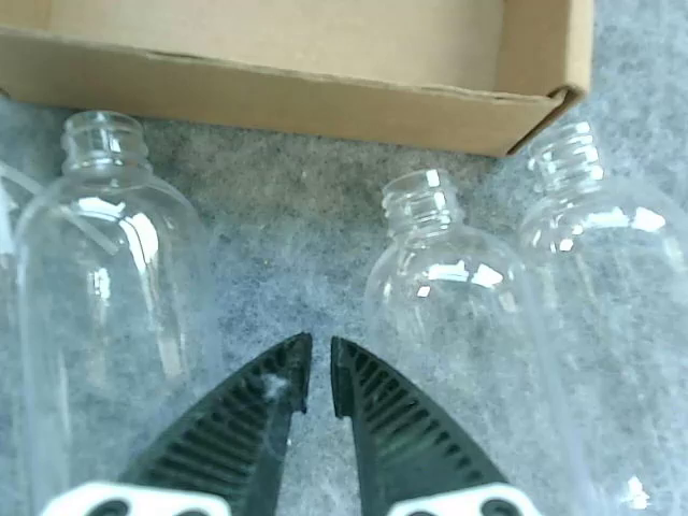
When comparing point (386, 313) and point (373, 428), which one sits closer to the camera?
point (373, 428)

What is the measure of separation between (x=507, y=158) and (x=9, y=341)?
15.1 cm

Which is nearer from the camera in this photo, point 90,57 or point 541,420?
point 90,57

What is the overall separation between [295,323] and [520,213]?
75 mm

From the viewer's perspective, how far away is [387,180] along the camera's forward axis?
146 mm

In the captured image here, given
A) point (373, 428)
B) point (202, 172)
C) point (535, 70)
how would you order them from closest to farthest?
point (373, 428)
point (535, 70)
point (202, 172)

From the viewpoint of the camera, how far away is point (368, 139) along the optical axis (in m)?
0.144

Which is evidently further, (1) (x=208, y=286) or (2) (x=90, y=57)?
(1) (x=208, y=286)

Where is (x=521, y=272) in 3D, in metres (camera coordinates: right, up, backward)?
(0.049, -0.004, -0.144)

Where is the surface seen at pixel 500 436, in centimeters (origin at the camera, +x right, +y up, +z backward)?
(4.0, -5.0, -13.6)

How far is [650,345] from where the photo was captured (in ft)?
0.467

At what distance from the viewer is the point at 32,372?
131 mm

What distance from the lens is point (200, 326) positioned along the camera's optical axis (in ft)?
0.446

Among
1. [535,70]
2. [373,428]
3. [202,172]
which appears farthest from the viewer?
[202,172]

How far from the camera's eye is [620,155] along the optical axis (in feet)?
0.496

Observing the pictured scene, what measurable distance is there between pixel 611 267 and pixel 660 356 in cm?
2.9

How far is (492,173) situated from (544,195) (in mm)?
17

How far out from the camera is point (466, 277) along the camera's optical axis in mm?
143

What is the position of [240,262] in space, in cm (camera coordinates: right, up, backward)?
(-3.4, -0.1, -14.0)

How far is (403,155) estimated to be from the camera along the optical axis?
148mm

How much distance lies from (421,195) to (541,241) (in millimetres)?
38

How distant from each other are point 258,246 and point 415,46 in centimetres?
8.0

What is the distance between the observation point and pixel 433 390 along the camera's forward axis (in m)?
0.138
